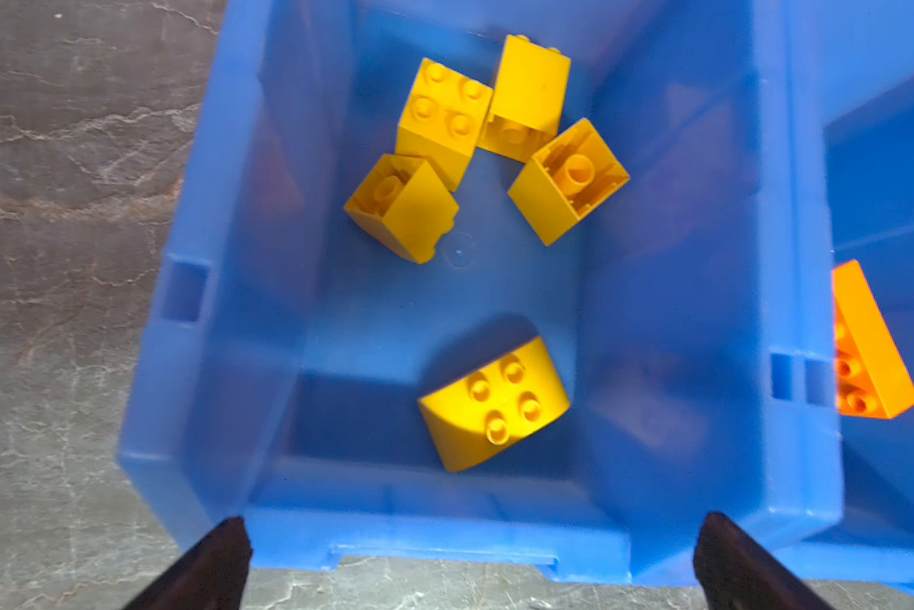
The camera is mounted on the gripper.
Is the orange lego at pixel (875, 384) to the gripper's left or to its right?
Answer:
From what I can see, right.
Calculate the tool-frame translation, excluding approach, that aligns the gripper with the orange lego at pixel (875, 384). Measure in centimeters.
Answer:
The sideways and vertical offset from the gripper's axis to the orange lego at pixel (875, 384) is 17.7 cm to the right and 3.8 cm down.
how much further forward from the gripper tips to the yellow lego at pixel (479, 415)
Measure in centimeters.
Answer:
8.4 cm more.
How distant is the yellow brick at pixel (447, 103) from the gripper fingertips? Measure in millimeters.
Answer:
About 151 mm straight-line.
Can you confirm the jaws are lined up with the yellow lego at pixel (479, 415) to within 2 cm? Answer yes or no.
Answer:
No
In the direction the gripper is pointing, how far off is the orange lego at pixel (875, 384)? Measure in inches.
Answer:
3.7 in ahead.
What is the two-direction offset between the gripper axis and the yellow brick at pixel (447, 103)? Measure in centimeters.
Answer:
Move the gripper 0.7 cm to the left and 6.5 cm up.
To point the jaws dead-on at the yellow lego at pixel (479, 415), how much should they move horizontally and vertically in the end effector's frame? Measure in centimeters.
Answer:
Aligning the claw with the yellow lego at pixel (479, 415) in gripper coordinates takes 0.5 cm to the right and 4.2 cm down.
